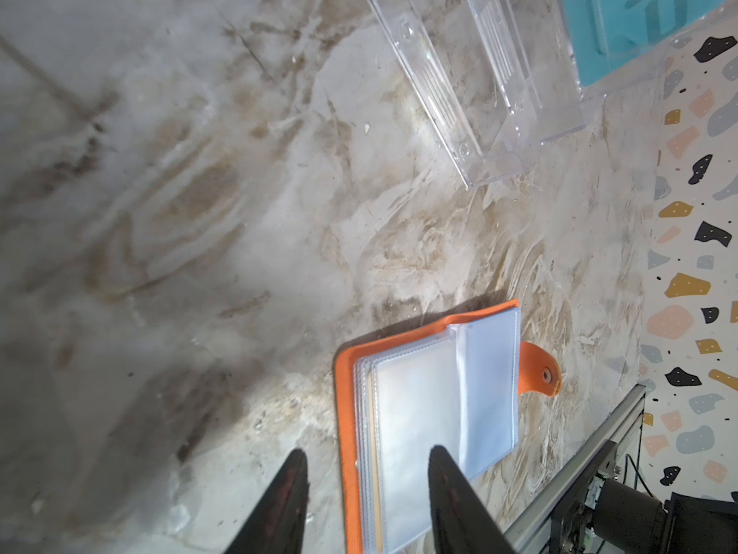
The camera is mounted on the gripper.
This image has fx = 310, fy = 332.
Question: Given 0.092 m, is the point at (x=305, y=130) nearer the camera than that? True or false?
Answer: false

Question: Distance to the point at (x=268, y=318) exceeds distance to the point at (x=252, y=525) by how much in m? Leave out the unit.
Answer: 0.050

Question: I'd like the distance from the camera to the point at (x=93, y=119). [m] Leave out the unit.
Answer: 0.082

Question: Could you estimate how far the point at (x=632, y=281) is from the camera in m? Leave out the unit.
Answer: 0.455

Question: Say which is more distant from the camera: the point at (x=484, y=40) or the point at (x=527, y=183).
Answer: point at (x=527, y=183)

